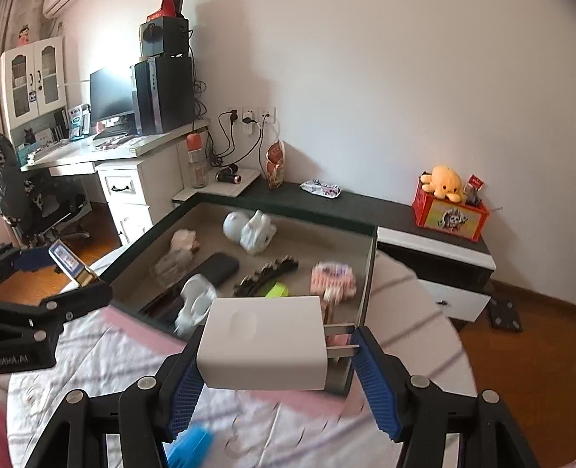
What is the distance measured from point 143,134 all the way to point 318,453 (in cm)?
131.1

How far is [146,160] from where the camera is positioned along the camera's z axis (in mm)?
943

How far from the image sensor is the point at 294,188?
130.6 cm

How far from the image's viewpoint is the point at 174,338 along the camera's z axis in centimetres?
19.3

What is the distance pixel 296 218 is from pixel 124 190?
969 millimetres

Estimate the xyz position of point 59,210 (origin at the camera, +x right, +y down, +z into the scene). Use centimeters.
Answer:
(-152.2, -21.4, 127.4)

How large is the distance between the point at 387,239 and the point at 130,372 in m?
0.952

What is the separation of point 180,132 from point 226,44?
525 millimetres

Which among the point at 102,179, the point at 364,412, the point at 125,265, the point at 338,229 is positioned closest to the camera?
the point at 364,412

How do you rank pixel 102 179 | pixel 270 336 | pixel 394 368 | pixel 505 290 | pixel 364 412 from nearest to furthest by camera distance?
pixel 394 368, pixel 270 336, pixel 364 412, pixel 102 179, pixel 505 290

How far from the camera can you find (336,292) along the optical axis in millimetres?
279

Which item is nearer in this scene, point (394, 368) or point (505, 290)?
point (394, 368)

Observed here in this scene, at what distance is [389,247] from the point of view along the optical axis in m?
0.996

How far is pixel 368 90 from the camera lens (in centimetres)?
103.3

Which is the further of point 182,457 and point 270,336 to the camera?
point 182,457

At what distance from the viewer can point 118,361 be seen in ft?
0.703

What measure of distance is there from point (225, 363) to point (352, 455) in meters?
0.167

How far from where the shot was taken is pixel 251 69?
43.85 inches

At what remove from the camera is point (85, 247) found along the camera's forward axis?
1.514m

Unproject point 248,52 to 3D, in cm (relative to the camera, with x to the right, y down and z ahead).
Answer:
(-18.1, -90.0, 106.8)

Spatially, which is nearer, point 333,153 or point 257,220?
point 257,220

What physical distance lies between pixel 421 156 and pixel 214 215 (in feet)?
3.554

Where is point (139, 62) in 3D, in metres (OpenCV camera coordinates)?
(-0.638, -0.786, 0.852)
